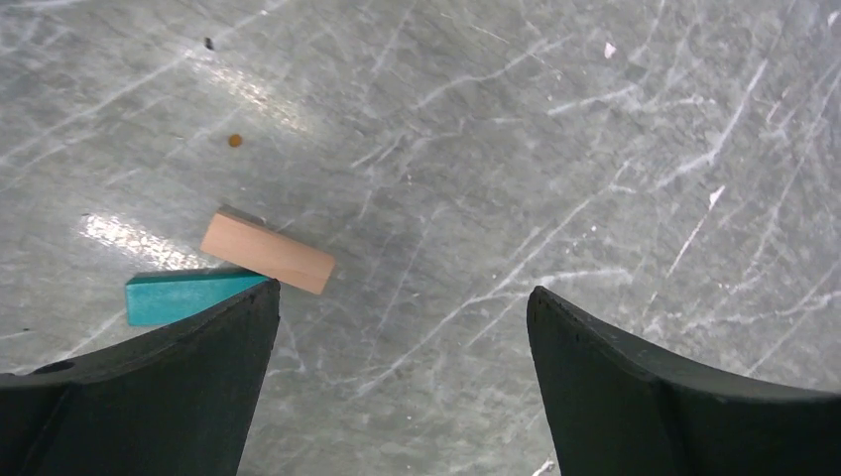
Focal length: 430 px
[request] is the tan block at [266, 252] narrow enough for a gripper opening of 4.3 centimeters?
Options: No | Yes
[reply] Yes
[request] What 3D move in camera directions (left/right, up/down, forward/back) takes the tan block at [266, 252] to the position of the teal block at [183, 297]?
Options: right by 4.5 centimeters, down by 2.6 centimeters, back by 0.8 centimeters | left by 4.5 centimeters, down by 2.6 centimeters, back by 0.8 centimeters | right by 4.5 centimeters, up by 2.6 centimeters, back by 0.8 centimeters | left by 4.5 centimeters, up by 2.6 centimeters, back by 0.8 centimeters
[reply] left by 4.5 centimeters, down by 2.6 centimeters, back by 0.8 centimeters
